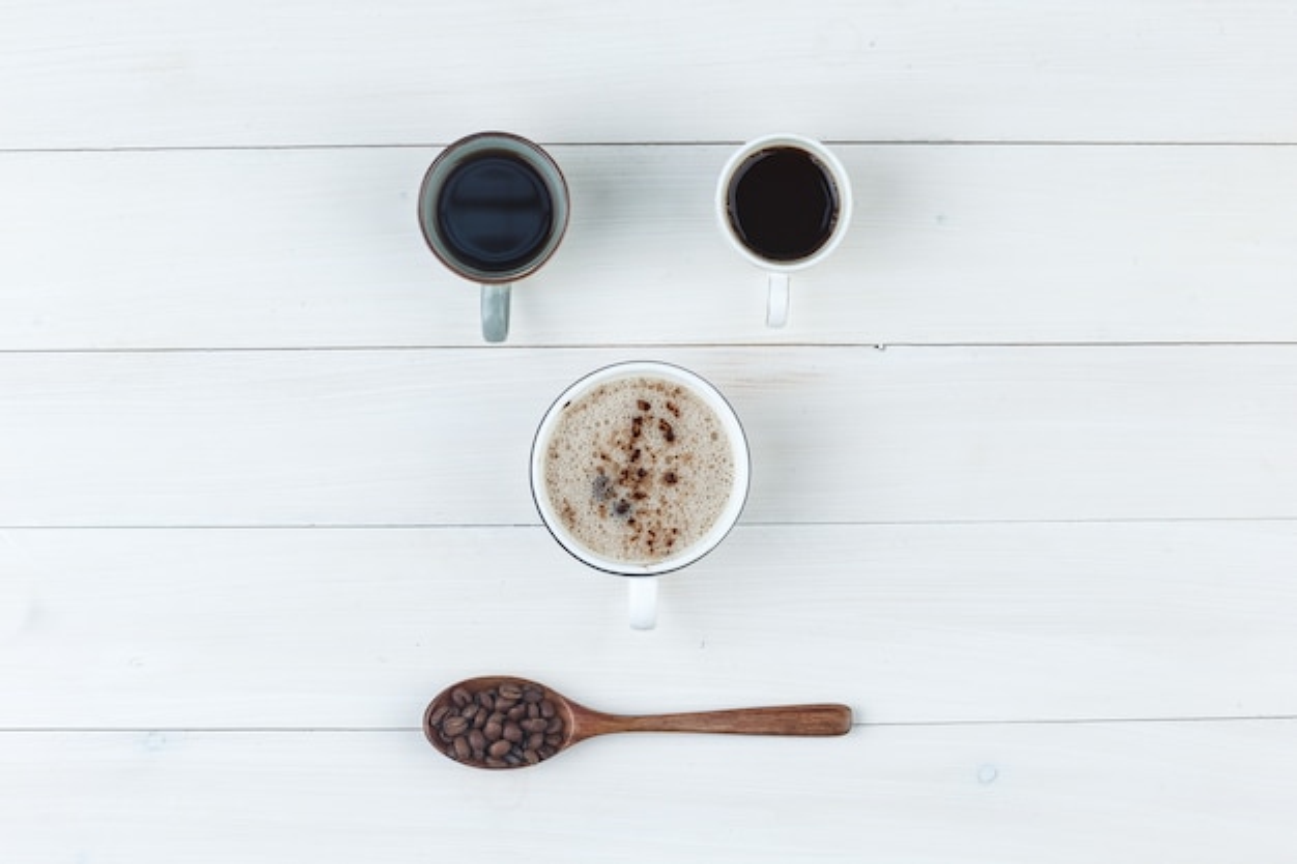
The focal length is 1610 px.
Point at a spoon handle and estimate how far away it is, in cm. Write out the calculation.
Position in the image: (740, 722)
Edge pixels: (591, 730), (850, 720)
Size in the image = sqrt((850 - 591)**2 + (730 - 720)**2) = 259 px
Actual size ~ 10.9 cm
Distance = focal length * actual size / size in the image = 1610 * 10.9 / 259 = 67.8 cm
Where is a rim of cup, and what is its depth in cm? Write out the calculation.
Position in the image: (726, 423)
Edge pixels: (533, 498), (746, 438)
Size in the image = sqrt((746 - 533)**2 + (498 - 438)**2) = 221 px
Actual size ~ 9.0 cm
Distance = focal length * actual size / size in the image = 1610 * 9.0 / 221 = 65.6 cm
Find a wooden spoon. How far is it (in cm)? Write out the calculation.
Position in the image: (564, 722)
Edge pixels: (423, 722), (850, 722)
Size in the image = 850 - 423 = 427 px
Actual size ~ 17.9 cm
Distance = focal length * actual size / size in the image = 1610 * 17.9 / 427 = 67.5 cm
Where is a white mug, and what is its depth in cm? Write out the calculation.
Position in the image: (653, 473)
Edge pixels: (632, 626), (643, 361)
Size in the image = sqrt((643 - 632)**2 + (626 - 361)**2) = 265 px
Actual size ~ 10.9 cm
Distance = focal length * actual size / size in the image = 1610 * 10.9 / 265 = 66.2 cm
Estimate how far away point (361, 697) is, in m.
0.683
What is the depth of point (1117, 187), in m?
0.675
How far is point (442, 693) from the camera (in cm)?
67.8
